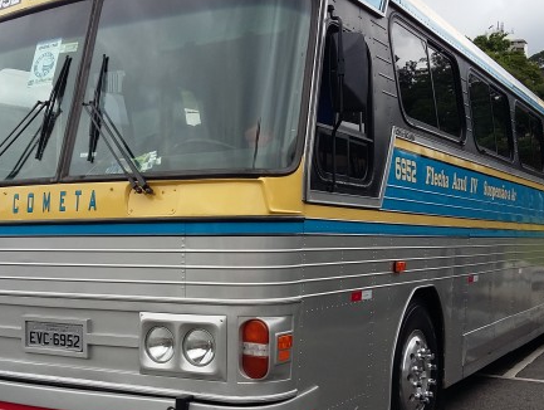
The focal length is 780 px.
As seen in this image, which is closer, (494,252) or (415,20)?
(415,20)

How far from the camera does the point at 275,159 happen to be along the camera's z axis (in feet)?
12.6

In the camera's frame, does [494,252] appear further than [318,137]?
Yes

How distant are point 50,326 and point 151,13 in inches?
71.1

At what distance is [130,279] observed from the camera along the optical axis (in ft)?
12.9

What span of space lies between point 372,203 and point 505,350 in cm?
408

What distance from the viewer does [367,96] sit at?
4.41m

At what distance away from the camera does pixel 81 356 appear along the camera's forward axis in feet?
13.2

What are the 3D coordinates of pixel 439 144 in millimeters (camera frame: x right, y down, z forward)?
(1283, -468, 6059)

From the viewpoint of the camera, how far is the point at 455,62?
263 inches

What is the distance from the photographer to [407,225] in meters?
5.44

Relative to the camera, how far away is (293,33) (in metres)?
4.03

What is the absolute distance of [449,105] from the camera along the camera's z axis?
6.43 m

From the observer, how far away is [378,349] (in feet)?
16.1

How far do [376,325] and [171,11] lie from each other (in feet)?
7.42

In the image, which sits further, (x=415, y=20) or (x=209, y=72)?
(x=415, y=20)

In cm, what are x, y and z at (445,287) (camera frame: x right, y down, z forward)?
(137, 65, 621)

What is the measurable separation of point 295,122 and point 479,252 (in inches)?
147

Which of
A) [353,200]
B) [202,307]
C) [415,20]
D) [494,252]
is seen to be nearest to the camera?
[202,307]

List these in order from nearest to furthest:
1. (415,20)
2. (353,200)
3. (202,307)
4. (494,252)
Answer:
(202,307) < (353,200) < (415,20) < (494,252)

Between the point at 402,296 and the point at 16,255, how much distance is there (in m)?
2.55

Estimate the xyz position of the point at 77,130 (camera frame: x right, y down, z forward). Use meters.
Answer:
(-1.08, -0.41, 4.26)

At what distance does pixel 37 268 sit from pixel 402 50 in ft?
9.55
